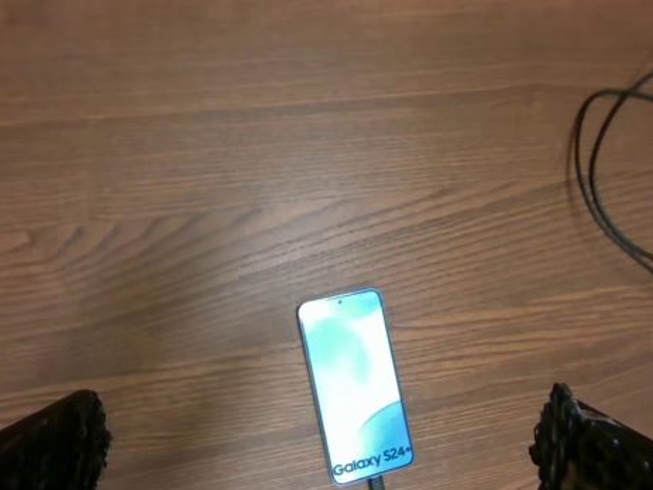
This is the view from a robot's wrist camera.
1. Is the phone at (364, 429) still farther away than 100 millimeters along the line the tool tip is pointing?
yes
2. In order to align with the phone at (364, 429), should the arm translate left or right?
Right, as far as I can tell.
